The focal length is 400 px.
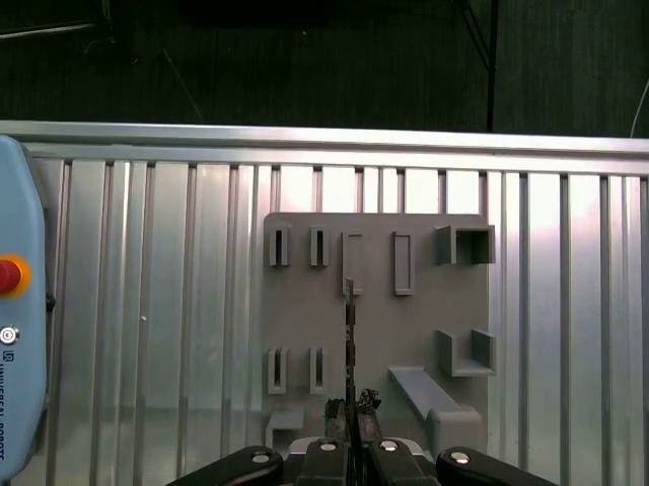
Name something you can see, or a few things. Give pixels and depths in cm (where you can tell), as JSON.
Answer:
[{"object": "ram", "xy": [350, 335]}, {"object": "fixture", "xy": [406, 335], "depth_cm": 36.7}]

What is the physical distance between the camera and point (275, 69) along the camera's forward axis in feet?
3.921

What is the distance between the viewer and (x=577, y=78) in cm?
122.3

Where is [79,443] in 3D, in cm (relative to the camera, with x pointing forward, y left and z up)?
(36.5, 22.4, -18.0)

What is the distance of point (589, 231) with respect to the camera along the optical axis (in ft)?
1.249

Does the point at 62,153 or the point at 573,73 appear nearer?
the point at 62,153

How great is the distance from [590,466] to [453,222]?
26.1cm

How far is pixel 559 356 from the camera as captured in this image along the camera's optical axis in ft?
1.228

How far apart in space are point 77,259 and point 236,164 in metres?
0.172

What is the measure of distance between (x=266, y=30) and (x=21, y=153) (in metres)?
1.034

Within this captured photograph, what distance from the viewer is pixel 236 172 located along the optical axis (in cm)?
38.3

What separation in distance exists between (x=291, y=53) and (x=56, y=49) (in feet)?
2.306

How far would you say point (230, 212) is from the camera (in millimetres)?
377

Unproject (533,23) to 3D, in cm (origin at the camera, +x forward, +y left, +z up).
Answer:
(123.1, -65.3, 69.7)

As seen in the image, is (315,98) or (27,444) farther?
(315,98)

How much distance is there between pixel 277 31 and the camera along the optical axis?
47.29 inches

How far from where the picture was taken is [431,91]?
1200 mm

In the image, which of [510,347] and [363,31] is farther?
[363,31]
